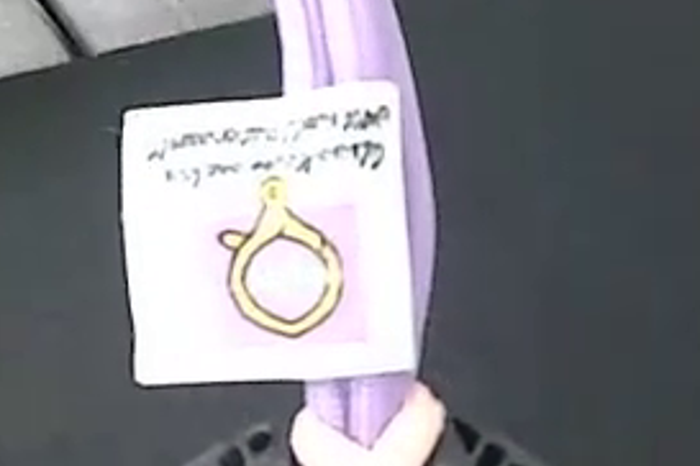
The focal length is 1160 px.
[request] 0.7in wide hole, the paper tag pass or not
Answer yes or no.
[reply] no
[request] distance camera the paper tag
In inches, please.
[reply] 4.8in
